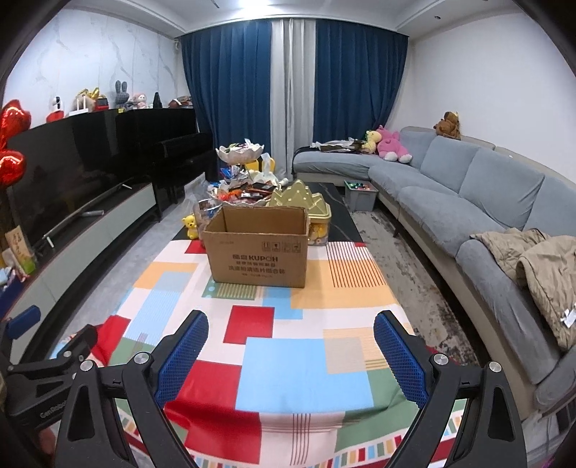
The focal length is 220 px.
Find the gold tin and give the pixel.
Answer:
(302, 202)

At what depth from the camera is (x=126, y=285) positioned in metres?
1.10

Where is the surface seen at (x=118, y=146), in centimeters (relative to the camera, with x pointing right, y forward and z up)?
(-154.8, 138.6, 91.3)

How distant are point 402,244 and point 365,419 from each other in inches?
55.70

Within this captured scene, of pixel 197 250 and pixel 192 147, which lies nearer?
pixel 197 250

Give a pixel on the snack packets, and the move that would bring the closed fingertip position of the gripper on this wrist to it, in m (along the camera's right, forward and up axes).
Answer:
(245, 193), offset (-0.168, 0.650, 0.236)

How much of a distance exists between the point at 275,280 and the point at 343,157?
1942 millimetres

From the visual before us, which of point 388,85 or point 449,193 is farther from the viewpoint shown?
point 388,85

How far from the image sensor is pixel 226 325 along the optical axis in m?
0.44

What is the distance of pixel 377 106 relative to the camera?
2.35m

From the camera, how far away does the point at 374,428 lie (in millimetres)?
250

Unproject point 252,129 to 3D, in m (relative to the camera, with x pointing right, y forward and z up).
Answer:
(-0.498, 2.536, 1.529)

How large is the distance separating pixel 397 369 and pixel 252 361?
0.34 meters

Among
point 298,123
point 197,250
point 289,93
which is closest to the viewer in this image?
point 197,250

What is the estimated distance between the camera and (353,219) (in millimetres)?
1826

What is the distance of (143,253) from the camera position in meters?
1.40

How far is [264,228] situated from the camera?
616 mm

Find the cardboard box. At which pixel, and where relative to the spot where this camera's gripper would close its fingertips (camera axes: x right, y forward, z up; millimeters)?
[257, 252], offset (-74, 354, 26)

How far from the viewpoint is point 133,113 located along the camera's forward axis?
128.9 cm

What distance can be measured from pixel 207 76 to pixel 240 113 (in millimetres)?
767
